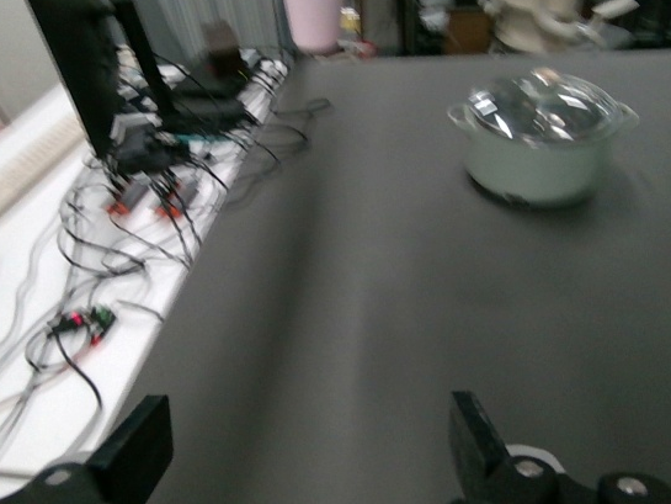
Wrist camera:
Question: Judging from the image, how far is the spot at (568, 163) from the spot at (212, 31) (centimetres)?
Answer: Just about 102.3 cm.

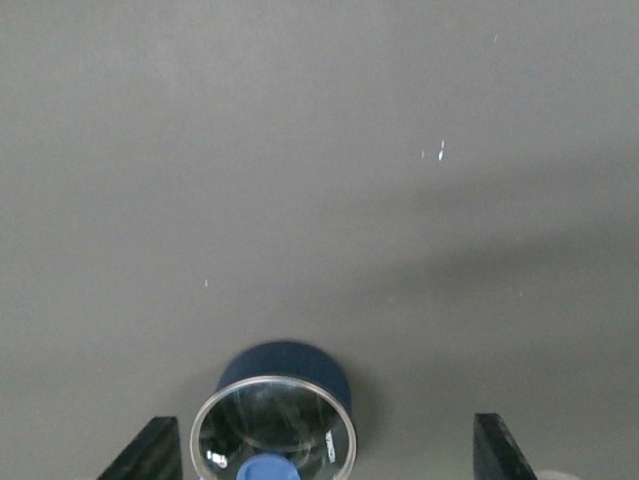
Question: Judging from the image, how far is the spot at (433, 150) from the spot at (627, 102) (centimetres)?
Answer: Just about 20.1 cm.

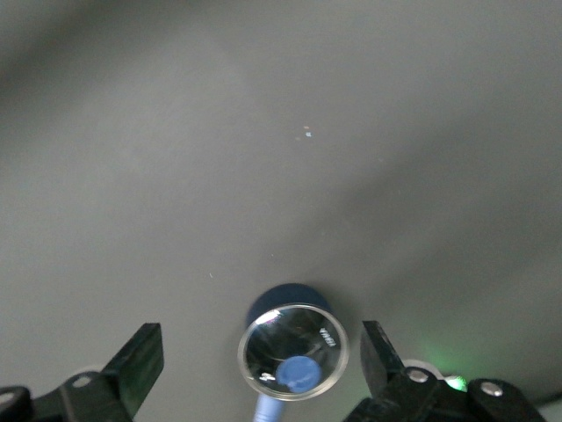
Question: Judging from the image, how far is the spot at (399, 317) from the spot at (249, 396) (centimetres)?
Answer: Just about 31.9 cm.

